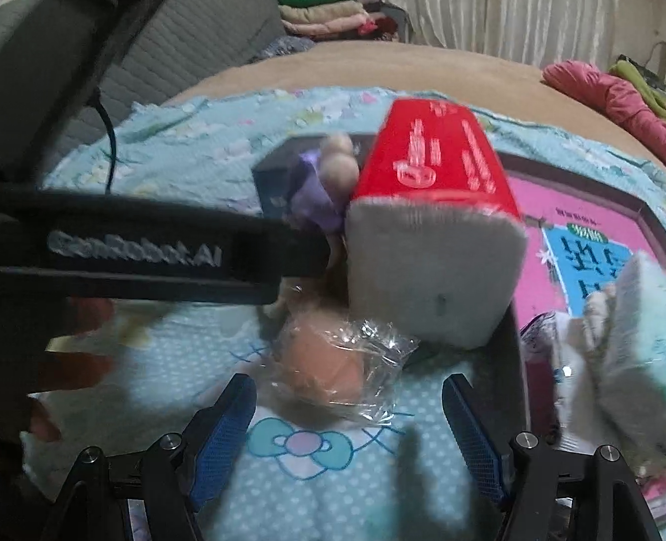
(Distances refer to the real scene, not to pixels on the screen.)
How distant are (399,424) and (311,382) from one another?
49mm

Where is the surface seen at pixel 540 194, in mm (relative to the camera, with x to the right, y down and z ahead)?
(197, -78, 241)

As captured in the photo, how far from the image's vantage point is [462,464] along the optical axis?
0.369ft

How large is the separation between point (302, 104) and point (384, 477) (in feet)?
1.732

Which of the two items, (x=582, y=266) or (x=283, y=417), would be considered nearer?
(x=283, y=417)

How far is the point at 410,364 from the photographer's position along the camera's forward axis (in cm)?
15.5

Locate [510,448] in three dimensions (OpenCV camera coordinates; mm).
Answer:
(48, 48, 64)

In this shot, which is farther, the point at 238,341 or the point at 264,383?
the point at 238,341

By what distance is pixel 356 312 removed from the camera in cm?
14.7

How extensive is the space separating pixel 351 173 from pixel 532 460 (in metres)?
0.122

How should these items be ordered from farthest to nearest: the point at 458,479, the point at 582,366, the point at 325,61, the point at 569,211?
the point at 325,61 > the point at 569,211 > the point at 458,479 > the point at 582,366

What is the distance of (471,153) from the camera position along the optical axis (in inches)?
5.33

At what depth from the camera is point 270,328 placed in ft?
0.588

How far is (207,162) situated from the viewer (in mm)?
347

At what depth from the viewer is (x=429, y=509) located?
9.8 cm

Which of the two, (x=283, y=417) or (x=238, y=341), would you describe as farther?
(x=238, y=341)

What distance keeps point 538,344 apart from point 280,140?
366mm

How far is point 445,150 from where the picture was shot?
13.8 centimetres

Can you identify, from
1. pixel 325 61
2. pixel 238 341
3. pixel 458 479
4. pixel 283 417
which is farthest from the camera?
pixel 325 61

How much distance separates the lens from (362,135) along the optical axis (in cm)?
21.7

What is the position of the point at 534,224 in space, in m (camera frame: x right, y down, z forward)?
(0.166, -0.042, 0.214)

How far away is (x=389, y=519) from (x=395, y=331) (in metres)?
0.087

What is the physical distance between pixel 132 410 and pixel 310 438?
4.10 inches
